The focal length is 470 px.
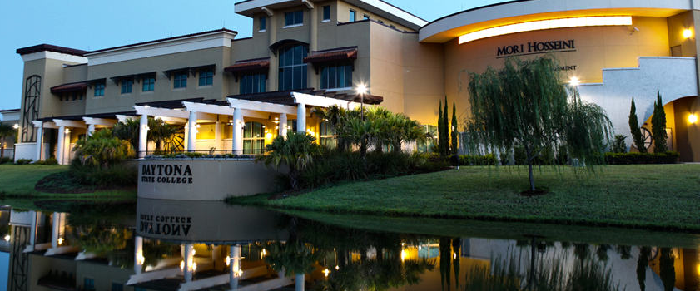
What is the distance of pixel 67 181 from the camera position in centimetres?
2998

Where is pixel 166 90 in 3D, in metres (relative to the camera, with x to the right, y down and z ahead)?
(-14.83, -4.49, 38.85)

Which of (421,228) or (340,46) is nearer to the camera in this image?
(421,228)

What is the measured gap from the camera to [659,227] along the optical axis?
12.5 m

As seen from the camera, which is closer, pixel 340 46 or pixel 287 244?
pixel 287 244

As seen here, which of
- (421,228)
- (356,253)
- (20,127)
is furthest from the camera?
(20,127)

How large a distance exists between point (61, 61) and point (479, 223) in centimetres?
4615

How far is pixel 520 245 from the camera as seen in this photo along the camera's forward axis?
34.8ft

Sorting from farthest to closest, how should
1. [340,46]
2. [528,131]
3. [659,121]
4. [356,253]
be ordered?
[340,46]
[659,121]
[528,131]
[356,253]

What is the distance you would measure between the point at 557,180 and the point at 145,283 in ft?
51.9

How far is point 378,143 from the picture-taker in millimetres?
24337

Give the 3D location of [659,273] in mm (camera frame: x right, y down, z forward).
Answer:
(5216, 2166, 7755)

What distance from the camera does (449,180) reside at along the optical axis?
20.9 metres

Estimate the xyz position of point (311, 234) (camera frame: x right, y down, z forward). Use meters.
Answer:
(-1.04, 2.43, 12.95)

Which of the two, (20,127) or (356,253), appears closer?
(356,253)

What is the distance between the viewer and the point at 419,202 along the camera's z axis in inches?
705

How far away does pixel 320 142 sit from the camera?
31138 millimetres

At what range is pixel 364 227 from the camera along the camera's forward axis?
14095mm

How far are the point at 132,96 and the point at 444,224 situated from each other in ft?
113

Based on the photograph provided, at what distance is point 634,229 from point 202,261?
1116 centimetres

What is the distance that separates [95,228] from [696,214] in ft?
58.3

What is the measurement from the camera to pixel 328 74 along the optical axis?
3267 cm

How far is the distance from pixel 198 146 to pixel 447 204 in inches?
968
